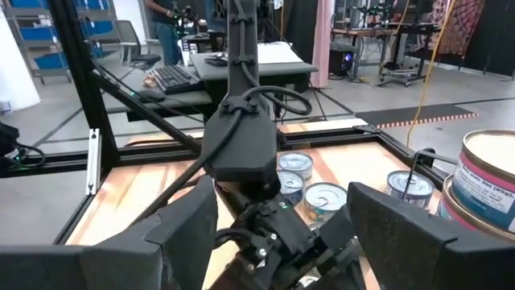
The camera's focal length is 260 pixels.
Q1. Looking at this photo, what's the depth of the silver-lidded tin at (292, 180) (inches)? Round it.
A1. ~21 inches

Q2. Please say if the gold-lidded tin at (484, 181) is on the left or right of the tool.
A2. right

Q3. Distance of the gold-lidded tin at (484, 181) from the lens (inches)? Round it.
A3. ~7 inches

Q4. Operator question: is the silver-lidded tin at (292, 180) on the right of the gripper? Answer yes or no.
A4. yes

